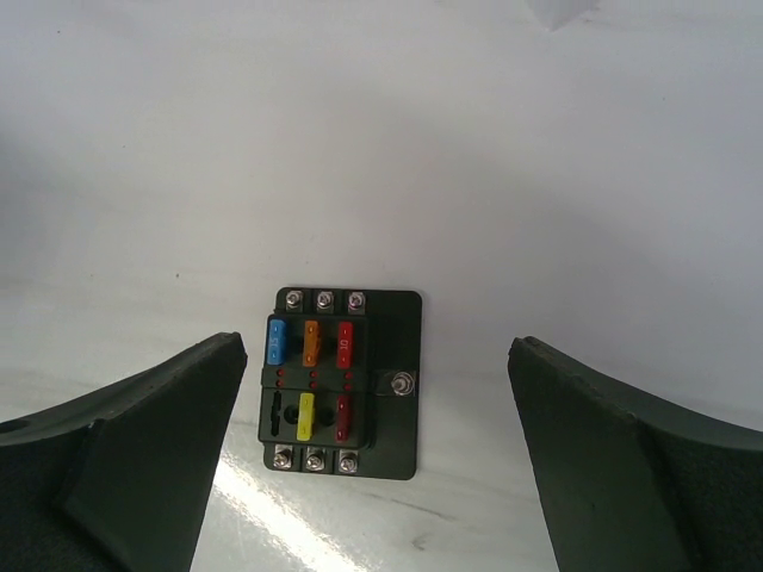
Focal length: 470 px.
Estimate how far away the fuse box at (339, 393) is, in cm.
21.3
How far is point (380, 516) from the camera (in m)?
0.209
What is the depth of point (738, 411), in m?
0.198
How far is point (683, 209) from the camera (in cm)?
21.4
